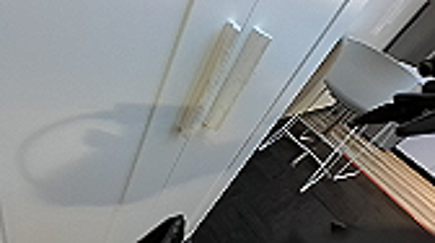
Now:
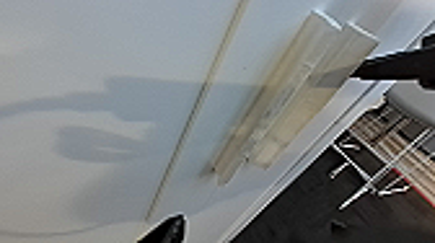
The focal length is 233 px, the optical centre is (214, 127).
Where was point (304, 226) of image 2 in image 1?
[269, 208]
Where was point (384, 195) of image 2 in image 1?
[338, 179]
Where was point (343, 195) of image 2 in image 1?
[302, 180]
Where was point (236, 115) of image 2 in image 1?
[192, 85]
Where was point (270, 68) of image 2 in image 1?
[210, 53]
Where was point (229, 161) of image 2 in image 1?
[189, 120]
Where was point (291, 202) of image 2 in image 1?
[257, 189]
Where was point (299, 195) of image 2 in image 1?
[264, 182]
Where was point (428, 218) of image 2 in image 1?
[374, 197]
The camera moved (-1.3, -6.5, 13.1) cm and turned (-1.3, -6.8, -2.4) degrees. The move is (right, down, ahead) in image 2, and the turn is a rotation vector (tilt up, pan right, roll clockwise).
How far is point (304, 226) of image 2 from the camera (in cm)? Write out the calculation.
Match in image 1: (269, 208)
Lens distortion: small
With the camera's turn undone = (269, 208) rotated by (1.3, 6.8, 2.4) degrees = (295, 208)
Parallax in y = 208 − 226 = -18 px
Pixels from centre = 208 − 127 = 81 px
Depth = (focal length × move down − pixels from centre × move ahead) ÷ parallax = (233 × (-6.5) − 81 × 13.1) ÷ (-18) = (-1514.5 − 1061.1) ÷ (-18) = -2575.6 ÷ (-18) = 143.1 cm
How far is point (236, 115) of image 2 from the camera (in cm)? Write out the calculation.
Match in image 1: (192, 85)
Lens distortion: small
With the camera's turn undone = (192, 85) rotated by (1.3, 6.8, 2.4) degrees = (222, 79)
Parallax in y = 79 − 115 = -36 px
Pixels from centre = 79 − 127 = -48 px
Depth = (focal length × move down − pixels from centre × move ahead) ÷ parallax = (233 × (-6.5) − (-48) × 13.1) ÷ (-36) = (-1514.5 − (-628.8)) ÷ (-36) = -885.7 ÷ (-36) = 24.6 cm
